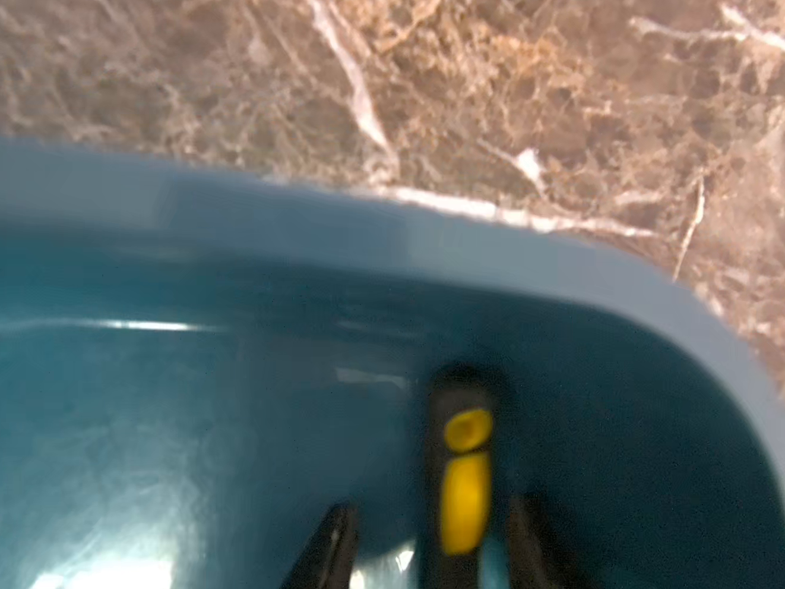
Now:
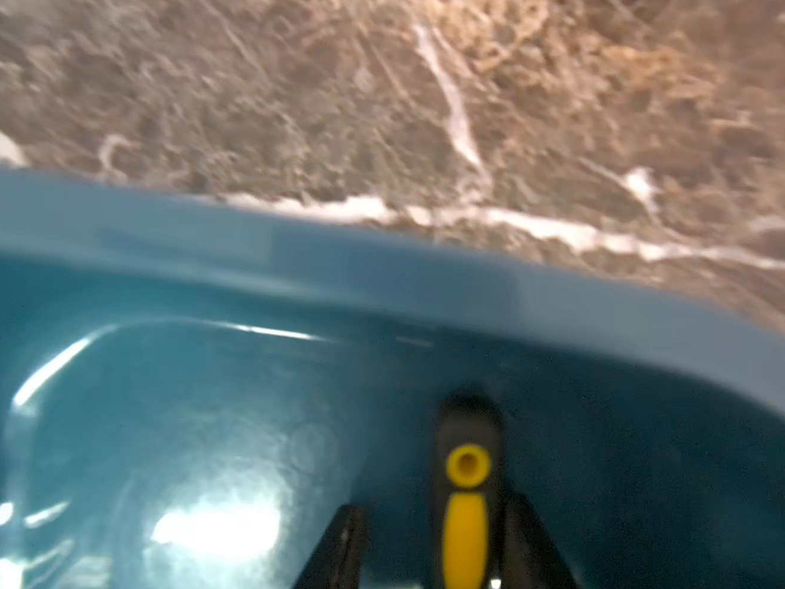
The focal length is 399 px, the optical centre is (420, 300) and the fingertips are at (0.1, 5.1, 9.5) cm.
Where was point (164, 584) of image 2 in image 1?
out of view
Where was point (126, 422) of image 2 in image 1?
out of view
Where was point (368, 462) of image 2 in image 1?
[294, 454]
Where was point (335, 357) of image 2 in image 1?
[250, 348]
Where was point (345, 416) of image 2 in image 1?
[264, 409]
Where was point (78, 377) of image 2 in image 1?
out of view
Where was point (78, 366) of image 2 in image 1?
out of view
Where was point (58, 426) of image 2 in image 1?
out of view
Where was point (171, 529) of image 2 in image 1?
[59, 569]
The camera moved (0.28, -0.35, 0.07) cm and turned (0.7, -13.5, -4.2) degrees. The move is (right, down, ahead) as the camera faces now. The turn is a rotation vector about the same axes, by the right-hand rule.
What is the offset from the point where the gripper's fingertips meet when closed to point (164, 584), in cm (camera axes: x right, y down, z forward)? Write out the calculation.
Same point in image 1: out of view, so can't triangulate
Depth by eye ≈ 9.3 cm
Right of the camera ≈ -6.0 cm
Down from the camera ≈ 6.2 cm
Offset = (right, down, depth) - fingertips = (-6.0, 6.2, 9.3) - (0.1, 5.1, 9.5) = (-6.1, 1.1, -0.2) cm
Would closing now pinch that exact spot? no
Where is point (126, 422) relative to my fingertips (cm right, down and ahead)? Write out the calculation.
Same point in image 1: out of view, so can't triangulate
Depth by eye ≈ 8.8 cm
Right of the camera ≈ -6.5 cm
Down from the camera ≈ 2.5 cm
Offset = (right, down, depth) - fingertips = (-6.5, 2.5, 8.8) - (0.1, 5.1, 9.5) = (-6.6, -2.6, -0.7) cm
Would closing now pinch that exact spot? no
